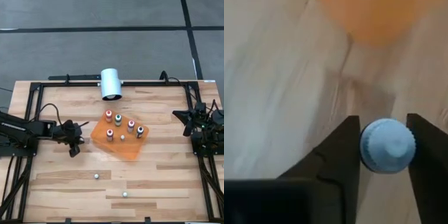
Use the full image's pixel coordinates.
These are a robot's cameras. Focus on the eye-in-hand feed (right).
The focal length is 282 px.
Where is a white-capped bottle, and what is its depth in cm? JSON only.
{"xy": [386, 146], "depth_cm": 8.5}
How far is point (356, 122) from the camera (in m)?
0.097
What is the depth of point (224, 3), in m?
0.155
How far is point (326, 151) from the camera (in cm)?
7.4
